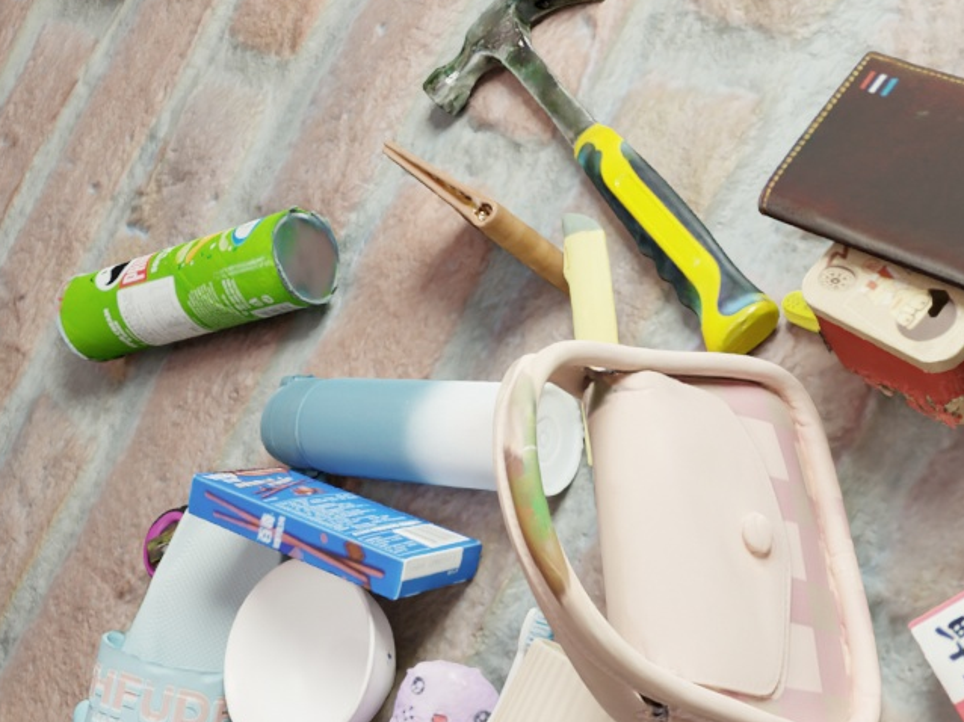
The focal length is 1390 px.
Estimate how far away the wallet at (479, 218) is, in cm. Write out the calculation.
Edges: (383, 144), (568, 282)
Physical span across the view ≈ 13.8 cm
Apparent span = √((568 − 383)² + (282 − 144)²) = 231 px
Depth = focal length × physical span / apparent span = 1390 × 13.8 / 231 = 83.0 cm
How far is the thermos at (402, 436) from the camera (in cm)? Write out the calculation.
Edges: (261, 418), (584, 442)
Physical span across the view ≈ 19.6 cm
Apparent span = √((584 − 261)² + (442 − 418)²) = 324 px
Depth = focal length × physical span / apparent span = 1390 × 19.6 / 324 = 84.1 cm
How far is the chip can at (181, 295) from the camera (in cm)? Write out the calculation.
Edges: (57, 322), (338, 248)
Physical span across the view ≈ 21.1 cm
Apparent span = √((338 − 57)² + (322 − 248)²) = 291 px
Depth = focal length × physical span / apparent span = 1390 × 21.1 / 291 = 100.8 cm
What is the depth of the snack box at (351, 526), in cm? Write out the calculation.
Edges: (192, 478), (464, 582)
Physical span across the view ≈ 17.2 cm
Apparent span = √((464 − 192)² + (582 − 478)²) = 291 px
Depth = focal length × physical span / apparent span = 1390 × 17.2 / 291 = 82.2 cm
